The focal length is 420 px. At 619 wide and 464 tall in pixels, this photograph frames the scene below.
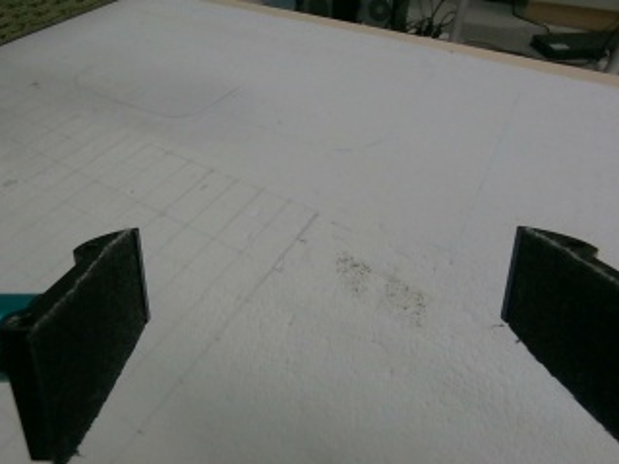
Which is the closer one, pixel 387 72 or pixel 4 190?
pixel 4 190

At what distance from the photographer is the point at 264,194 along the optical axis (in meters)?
0.255

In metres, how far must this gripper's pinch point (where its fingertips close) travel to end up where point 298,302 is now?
0.093

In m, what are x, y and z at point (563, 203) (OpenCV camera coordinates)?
(0.148, -0.016, 0.256)

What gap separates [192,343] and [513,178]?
21.6 centimetres

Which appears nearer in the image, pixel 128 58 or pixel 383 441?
pixel 383 441

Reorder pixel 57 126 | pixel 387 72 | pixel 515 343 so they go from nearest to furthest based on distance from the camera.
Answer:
pixel 515 343, pixel 57 126, pixel 387 72

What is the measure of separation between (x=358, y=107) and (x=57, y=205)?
224 millimetres

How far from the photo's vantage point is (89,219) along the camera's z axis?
23.5 cm

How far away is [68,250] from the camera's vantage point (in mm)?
218

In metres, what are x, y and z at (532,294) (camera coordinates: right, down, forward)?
(0.047, 0.013, 0.093)

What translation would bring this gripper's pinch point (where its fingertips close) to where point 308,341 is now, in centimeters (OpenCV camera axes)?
(-0.1, 4.2, 7.4)

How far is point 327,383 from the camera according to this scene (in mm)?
174

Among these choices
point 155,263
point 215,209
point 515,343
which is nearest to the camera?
point 515,343

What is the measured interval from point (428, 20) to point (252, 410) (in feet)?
7.560

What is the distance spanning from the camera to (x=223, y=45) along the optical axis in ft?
1.345

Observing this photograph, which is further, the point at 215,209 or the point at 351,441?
the point at 215,209

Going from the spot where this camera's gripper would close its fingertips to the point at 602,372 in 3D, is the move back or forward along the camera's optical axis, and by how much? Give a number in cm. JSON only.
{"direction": "back", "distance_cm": 3.8}

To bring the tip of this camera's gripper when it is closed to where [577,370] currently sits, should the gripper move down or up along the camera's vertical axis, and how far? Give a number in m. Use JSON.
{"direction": "down", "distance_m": 0.019}

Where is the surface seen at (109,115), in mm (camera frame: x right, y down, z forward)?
(-156, -91, 316)

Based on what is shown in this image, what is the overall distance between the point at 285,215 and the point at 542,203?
151 millimetres

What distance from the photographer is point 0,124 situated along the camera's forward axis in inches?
12.00

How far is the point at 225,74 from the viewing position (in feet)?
1.199

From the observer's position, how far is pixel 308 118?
0.316 meters

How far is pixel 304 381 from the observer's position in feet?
0.569

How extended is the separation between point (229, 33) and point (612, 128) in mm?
348

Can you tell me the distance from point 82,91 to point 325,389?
0.319 m
